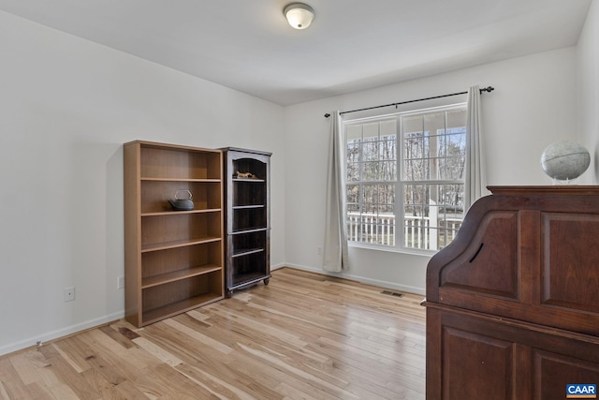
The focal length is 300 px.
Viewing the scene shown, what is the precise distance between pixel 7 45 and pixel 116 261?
202 cm

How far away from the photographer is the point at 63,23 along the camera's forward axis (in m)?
2.54

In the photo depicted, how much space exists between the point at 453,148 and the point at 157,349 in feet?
12.1

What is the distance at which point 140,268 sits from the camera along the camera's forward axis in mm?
2879

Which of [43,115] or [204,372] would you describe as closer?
[204,372]

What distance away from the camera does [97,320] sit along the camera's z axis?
2.89 meters

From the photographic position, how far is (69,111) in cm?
273

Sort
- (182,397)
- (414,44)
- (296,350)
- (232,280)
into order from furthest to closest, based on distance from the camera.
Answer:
(232,280) → (414,44) → (296,350) → (182,397)

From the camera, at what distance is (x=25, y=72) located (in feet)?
8.16

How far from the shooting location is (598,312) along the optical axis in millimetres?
1135

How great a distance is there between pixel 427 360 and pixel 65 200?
310cm

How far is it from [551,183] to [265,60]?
128 inches

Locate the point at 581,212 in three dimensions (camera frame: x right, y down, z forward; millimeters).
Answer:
(1099, 47, 1165)

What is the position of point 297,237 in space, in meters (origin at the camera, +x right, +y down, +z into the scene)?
(-0.04, 0.62, 4.94)

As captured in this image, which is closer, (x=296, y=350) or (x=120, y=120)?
(x=296, y=350)

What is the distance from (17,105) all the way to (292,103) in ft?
11.2

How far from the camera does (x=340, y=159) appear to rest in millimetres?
4277

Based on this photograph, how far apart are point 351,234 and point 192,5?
133 inches

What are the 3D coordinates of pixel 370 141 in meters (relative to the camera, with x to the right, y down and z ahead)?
(1.01, -0.83, 4.26)

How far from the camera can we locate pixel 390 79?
381 centimetres

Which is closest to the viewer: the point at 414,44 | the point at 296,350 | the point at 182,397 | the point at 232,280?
the point at 182,397

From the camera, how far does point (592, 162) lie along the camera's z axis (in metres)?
2.38
